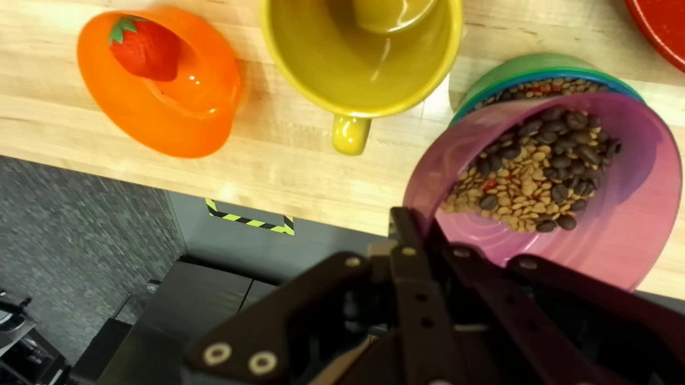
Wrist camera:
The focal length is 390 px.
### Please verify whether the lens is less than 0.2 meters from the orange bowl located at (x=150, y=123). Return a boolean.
False

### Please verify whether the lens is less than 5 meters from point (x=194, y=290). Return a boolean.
True

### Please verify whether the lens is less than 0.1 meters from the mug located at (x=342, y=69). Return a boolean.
False

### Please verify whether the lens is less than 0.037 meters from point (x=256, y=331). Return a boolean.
False

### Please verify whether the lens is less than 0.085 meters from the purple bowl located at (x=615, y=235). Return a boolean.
False

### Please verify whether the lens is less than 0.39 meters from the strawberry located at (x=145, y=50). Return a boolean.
True

